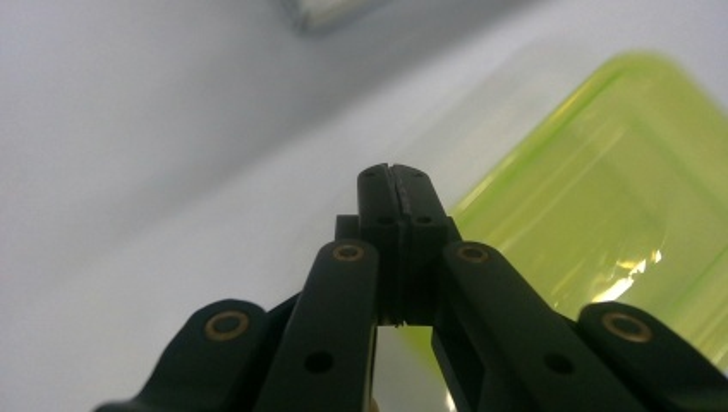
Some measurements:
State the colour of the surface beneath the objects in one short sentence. The surface is white, looking greyish in the shadow.
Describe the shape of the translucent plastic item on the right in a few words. Rectangular with rounded corners
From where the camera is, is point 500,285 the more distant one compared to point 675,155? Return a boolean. False
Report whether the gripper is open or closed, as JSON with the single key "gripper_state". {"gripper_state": "closed"}
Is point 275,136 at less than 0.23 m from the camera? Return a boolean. True
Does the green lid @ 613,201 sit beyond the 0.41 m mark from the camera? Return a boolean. False
